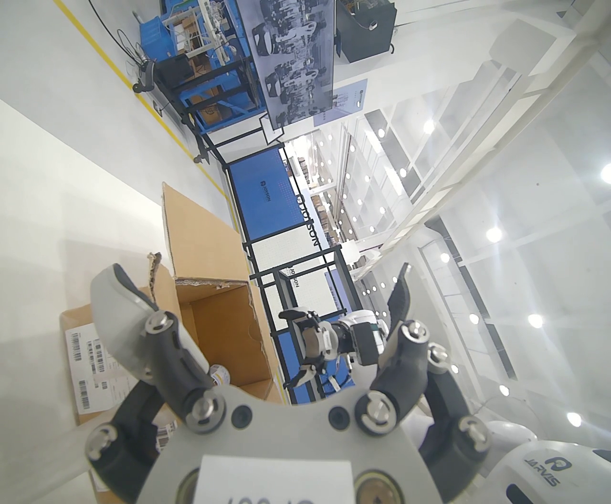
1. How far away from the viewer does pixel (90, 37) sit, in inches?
56.4
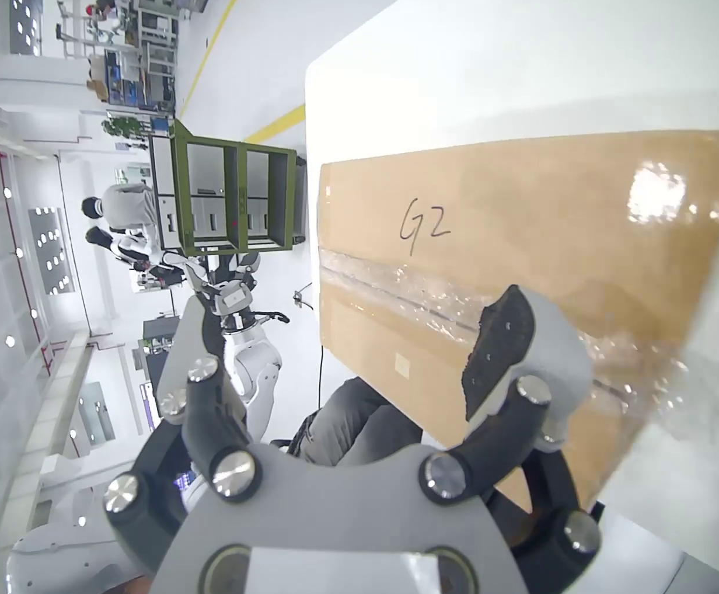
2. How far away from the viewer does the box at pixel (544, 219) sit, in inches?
6.0
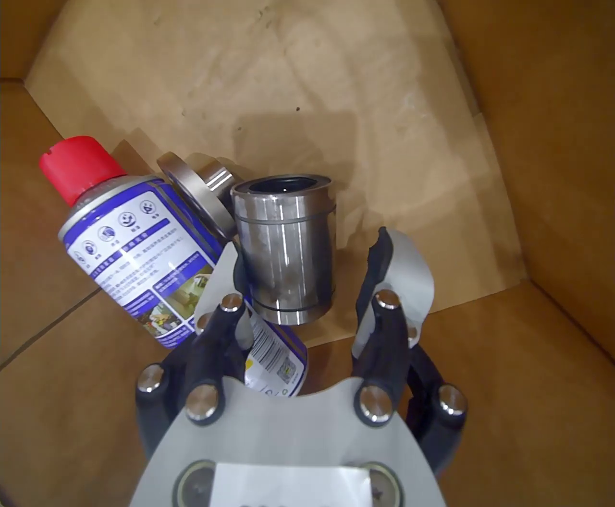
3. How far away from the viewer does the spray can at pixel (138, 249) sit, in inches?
4.2
